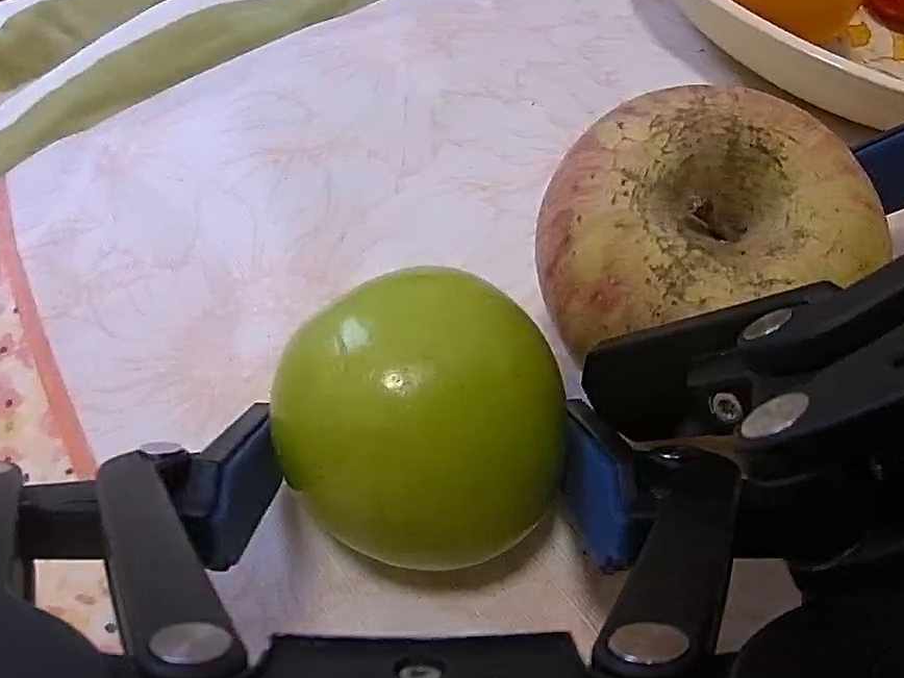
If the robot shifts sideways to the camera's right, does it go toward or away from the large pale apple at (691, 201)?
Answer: Toward
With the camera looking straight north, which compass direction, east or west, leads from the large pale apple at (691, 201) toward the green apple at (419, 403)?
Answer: West
